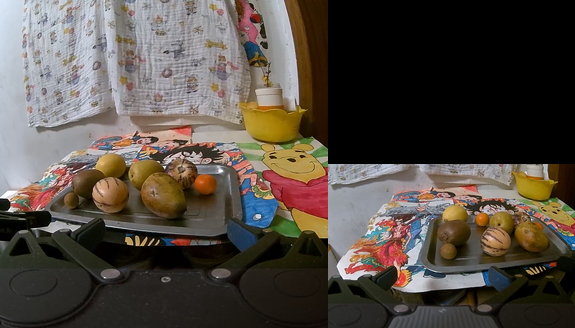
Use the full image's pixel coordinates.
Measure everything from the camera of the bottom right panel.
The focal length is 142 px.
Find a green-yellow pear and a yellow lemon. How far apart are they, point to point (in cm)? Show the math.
Green-yellow pear: at (501, 220), depth: about 26.6 cm
Yellow lemon: at (455, 213), depth: about 31.2 cm
Gap in the image plane: about 9.1 cm
Depth gap = 31.2 - 26.6 = 4.6 cm
Total distance = sqrt(gap in the image plane^2 + depth gap^2) = sqrt(9.1^2 + 4.6^2) = 10.2 cm
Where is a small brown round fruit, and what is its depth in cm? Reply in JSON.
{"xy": [448, 251], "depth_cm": 23.1}
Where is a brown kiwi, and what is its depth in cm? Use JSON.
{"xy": [453, 232], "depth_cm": 24.8}
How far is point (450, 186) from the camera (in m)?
0.628
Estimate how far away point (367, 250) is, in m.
0.266
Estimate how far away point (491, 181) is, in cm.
61.9
